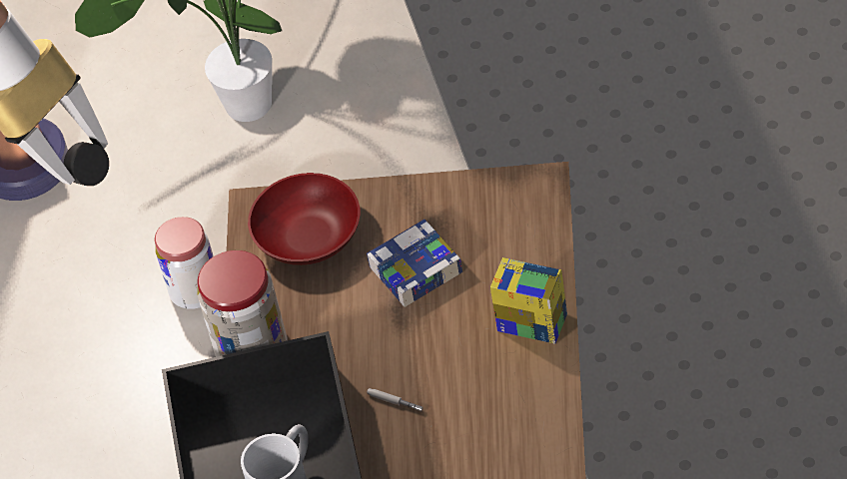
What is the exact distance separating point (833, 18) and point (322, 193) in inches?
62.06

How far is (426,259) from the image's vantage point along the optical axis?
3358 mm

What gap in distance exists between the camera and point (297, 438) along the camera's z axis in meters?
3.250

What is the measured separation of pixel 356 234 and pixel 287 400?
258mm

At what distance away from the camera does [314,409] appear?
327.3cm

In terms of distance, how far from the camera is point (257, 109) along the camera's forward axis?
11.651 feet

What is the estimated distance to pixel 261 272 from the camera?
10.602 feet

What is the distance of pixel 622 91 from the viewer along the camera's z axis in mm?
4713

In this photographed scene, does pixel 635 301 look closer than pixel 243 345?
No

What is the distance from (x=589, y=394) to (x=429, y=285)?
103.0cm

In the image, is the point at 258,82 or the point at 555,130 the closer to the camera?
the point at 258,82

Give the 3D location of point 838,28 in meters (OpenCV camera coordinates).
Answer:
(0.707, -0.360, 4.744)

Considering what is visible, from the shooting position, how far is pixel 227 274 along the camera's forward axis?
3236 mm

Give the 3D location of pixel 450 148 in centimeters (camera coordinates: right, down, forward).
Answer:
(3.5, -11.5, 350.2)

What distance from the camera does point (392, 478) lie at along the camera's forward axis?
320.4 cm

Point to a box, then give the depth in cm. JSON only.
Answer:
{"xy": [528, 300], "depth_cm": 324.1}

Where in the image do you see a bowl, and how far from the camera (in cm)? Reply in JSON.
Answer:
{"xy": [304, 219], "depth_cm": 345.2}

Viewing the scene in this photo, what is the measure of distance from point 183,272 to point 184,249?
0.110 ft

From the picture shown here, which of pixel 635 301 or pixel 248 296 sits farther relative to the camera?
pixel 635 301
